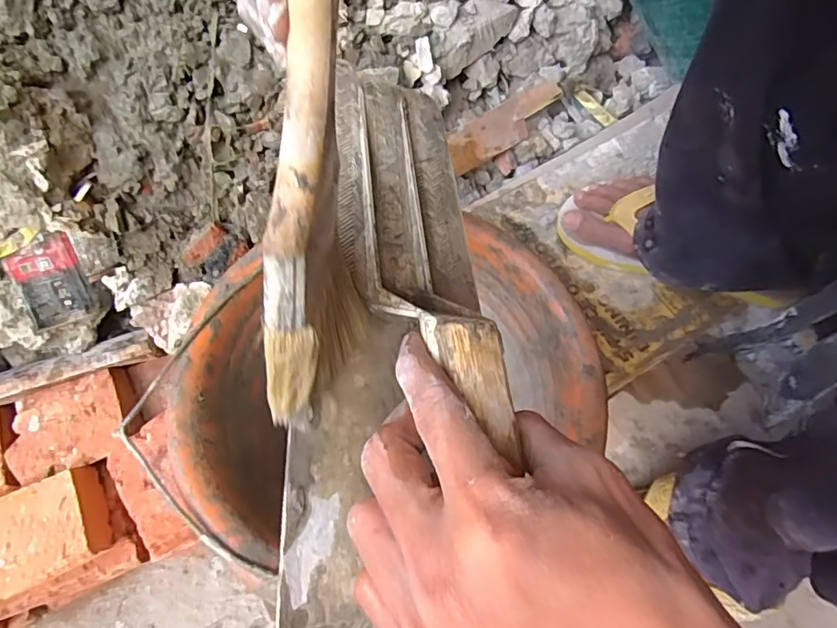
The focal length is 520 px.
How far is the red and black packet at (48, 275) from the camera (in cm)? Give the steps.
Edge pixels: (33, 239), (78, 319)
Physical span ~ 8.4 cm
Apparent span = sqrt((78 - 33)**2 + (319 - 239)**2) = 92 px
Depth = focal length * physical span / apparent span = 520 * 8.4 / 92 = 47.5 cm
